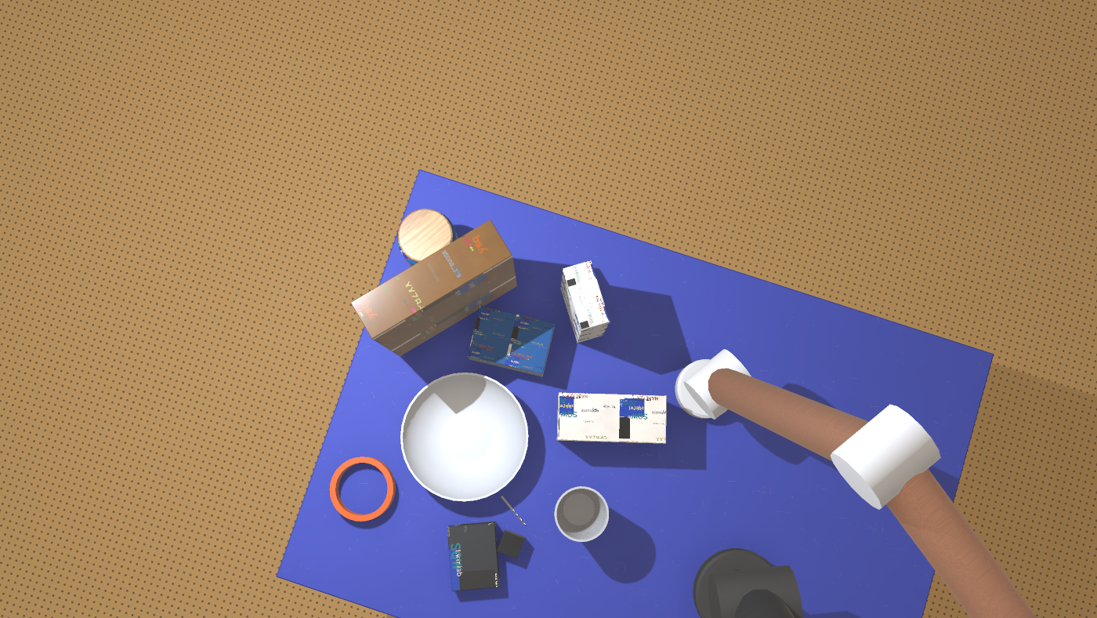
**How far off is the point at (75, 471) from whoever took this picture? Answer in m.**
Around 2.14 metres.

**Is the block at (510, 543) in excess of 0.7 metres from the lens?**
yes

**How far away does the jar at (424, 234) sit from the point where this was shot? Answer in m.**
Around 1.46 metres.

**Depth reading at the box at (438, 290)? Answer in m.**
1.32 metres or so.

**Out of the point at (71, 300) and the point at (490, 333), which is closer in?**
Pretty sure it's the point at (490, 333).

**Which is farther out, the point at (605, 515) or the point at (7, 185)?**
The point at (7, 185) is deeper.

